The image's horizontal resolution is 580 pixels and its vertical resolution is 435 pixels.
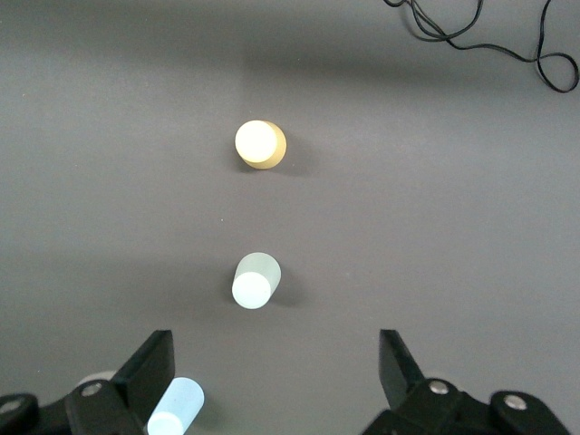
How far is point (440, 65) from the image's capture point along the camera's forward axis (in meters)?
0.542

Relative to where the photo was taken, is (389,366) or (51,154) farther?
(51,154)

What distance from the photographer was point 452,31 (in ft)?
1.752

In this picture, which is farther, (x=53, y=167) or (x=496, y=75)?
(x=53, y=167)

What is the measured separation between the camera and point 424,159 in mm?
562

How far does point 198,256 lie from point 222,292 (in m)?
0.073

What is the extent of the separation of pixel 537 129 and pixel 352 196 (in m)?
0.310

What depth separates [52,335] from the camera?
619 millimetres

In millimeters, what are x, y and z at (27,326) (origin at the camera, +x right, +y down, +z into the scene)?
(-471, 192, 617)

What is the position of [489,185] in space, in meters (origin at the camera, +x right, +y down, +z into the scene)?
(0.319, -0.054, 0.564)

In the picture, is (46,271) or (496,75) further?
(46,271)

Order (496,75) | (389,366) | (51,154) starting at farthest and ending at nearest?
(51,154) > (496,75) > (389,366)

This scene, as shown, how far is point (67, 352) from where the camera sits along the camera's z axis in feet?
2.040

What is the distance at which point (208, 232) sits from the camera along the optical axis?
0.587 m

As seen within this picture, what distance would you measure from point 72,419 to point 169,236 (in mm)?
519

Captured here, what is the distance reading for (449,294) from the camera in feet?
1.935

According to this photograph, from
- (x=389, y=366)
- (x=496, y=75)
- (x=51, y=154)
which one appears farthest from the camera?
(x=51, y=154)

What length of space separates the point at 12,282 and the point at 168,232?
295 millimetres

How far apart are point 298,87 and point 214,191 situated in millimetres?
215

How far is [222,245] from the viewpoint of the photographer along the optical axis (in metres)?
0.589

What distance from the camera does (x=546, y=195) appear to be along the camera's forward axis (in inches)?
22.18

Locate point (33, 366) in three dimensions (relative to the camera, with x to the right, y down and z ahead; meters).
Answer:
(-0.468, 0.267, 0.627)

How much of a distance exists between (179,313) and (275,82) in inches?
16.44
